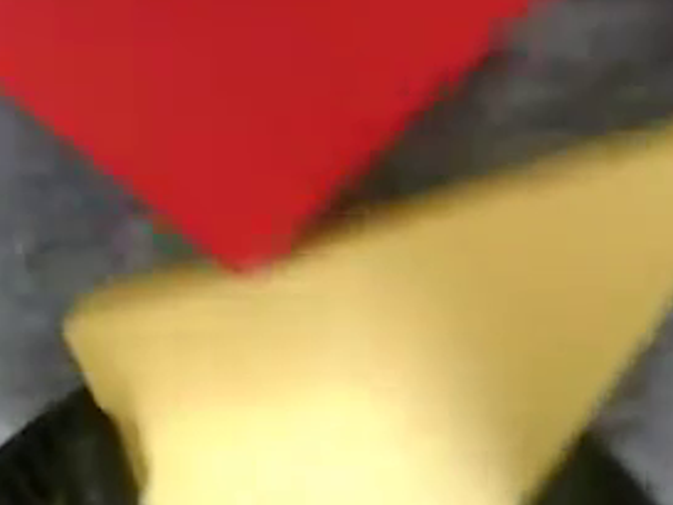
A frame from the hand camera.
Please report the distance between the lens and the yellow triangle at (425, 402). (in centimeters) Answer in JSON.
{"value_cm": 10.4}
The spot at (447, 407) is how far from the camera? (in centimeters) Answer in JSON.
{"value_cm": 10.4}
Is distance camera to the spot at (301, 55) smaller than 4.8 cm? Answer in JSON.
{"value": false}
